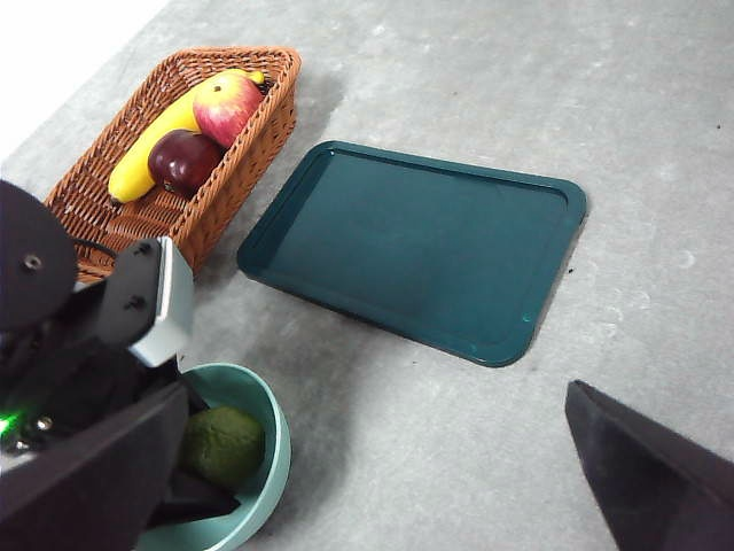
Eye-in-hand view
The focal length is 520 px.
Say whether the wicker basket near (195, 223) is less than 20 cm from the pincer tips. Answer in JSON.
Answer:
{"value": false}
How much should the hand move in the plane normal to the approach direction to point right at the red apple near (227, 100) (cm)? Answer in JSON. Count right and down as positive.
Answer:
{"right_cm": -13.8, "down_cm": -4.8}
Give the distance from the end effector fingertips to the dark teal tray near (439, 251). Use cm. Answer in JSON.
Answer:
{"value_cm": 28.9}
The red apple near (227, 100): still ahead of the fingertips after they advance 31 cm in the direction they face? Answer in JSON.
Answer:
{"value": true}
